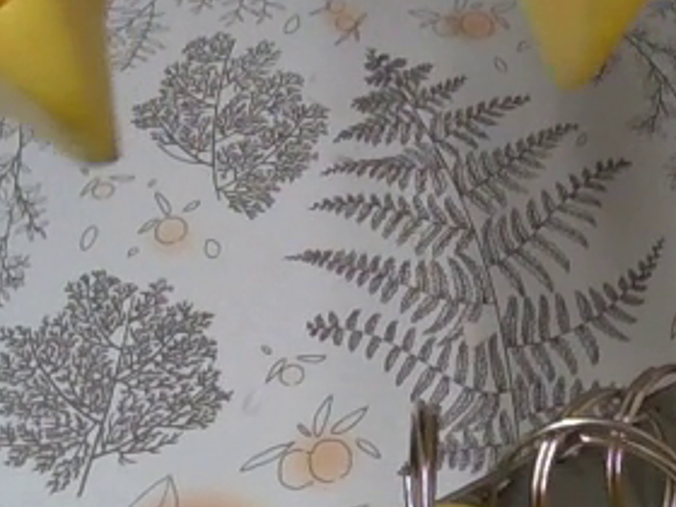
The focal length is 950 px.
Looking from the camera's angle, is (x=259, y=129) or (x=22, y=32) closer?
(x=22, y=32)

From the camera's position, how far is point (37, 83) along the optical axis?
0.234 feet

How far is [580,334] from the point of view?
0.241 m

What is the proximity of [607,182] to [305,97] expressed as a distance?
96 millimetres

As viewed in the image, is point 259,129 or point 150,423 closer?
point 150,423

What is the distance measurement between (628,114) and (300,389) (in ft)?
0.433

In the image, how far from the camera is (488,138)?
0.916ft

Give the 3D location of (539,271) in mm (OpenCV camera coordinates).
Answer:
(54, 5, 252)

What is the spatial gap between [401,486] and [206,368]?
0.190 feet

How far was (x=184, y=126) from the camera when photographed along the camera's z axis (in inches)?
11.37

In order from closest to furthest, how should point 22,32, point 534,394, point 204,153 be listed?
point 22,32 < point 534,394 < point 204,153

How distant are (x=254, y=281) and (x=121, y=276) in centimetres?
3.6

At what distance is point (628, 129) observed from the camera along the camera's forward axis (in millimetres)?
279

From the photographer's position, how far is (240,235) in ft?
0.869

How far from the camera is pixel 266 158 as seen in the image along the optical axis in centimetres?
28.0

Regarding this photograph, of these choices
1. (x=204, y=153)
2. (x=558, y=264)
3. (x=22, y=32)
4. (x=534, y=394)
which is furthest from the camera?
(x=204, y=153)

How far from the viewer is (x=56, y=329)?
251mm

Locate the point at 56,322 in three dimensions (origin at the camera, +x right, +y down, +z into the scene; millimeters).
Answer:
(-73, 18, 252)

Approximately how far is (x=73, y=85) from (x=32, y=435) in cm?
18.0

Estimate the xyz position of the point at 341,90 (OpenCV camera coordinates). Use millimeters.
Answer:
(1, -51, 294)

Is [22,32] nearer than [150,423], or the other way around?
[22,32]

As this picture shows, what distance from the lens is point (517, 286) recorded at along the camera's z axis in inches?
9.84

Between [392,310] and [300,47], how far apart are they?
4.10 inches
